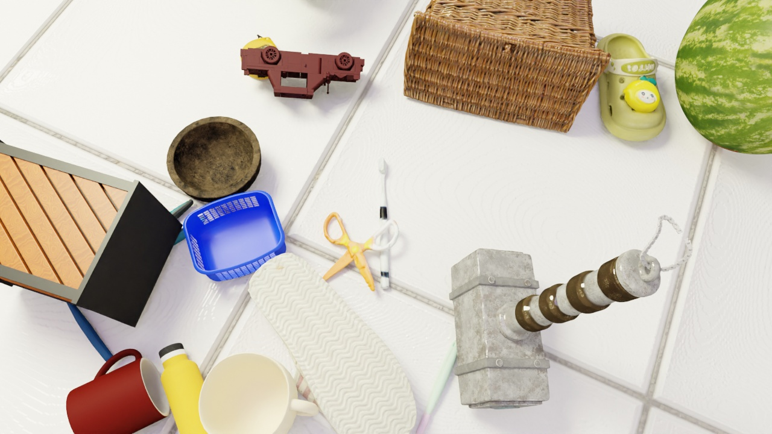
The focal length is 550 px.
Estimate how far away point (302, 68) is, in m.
0.758
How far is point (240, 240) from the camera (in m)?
0.677
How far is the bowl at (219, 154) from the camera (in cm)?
74.6
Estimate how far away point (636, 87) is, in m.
0.760
